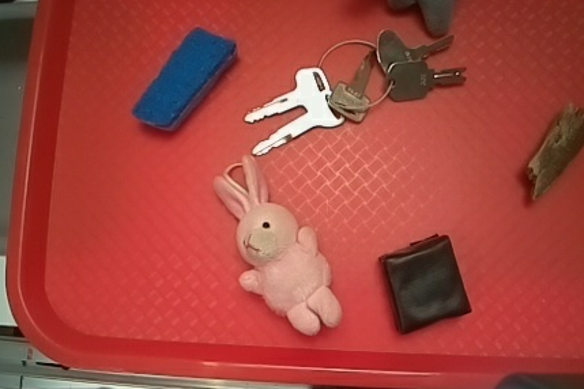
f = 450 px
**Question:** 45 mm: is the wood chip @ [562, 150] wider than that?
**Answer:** No

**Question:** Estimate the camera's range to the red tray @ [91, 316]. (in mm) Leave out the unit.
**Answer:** 291

